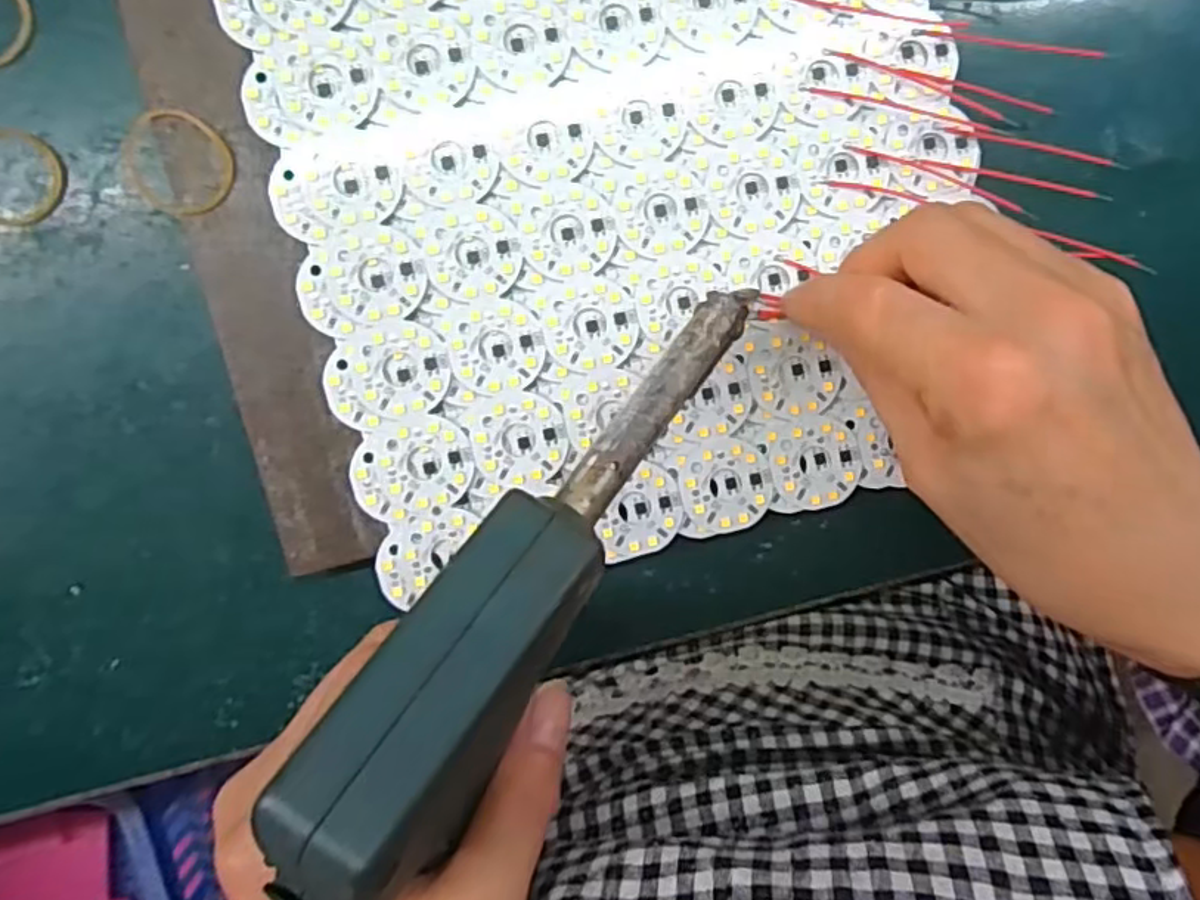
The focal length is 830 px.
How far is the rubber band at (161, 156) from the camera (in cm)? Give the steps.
Edges: (122, 164), (238, 164)
Physical span ≈ 3.6 cm
Span in pixels = 238 - 122 = 116 px
Depth = focal length × physical span / span in pixels = 830 × 3.6 / 116 = 25.8 cm
